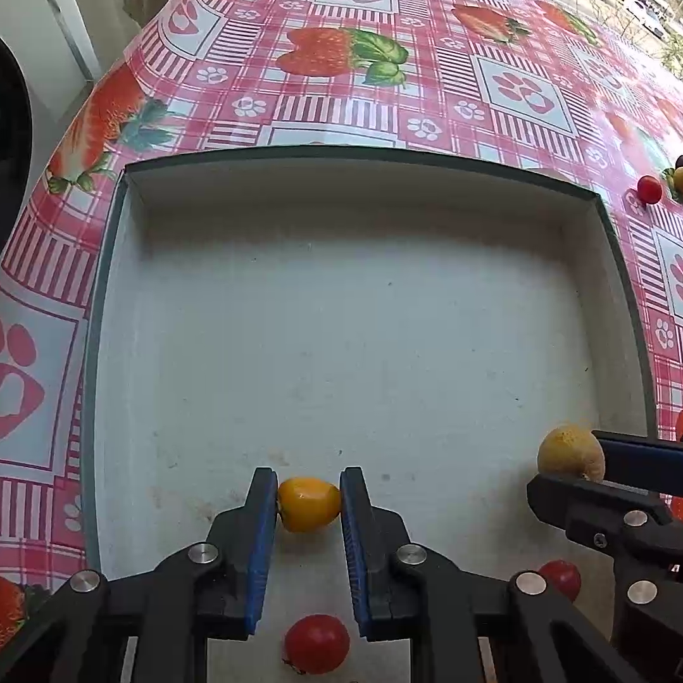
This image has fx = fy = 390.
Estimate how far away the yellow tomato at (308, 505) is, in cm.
12.1
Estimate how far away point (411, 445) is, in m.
0.140
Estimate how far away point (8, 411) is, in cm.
11.7
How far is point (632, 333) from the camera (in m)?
0.122
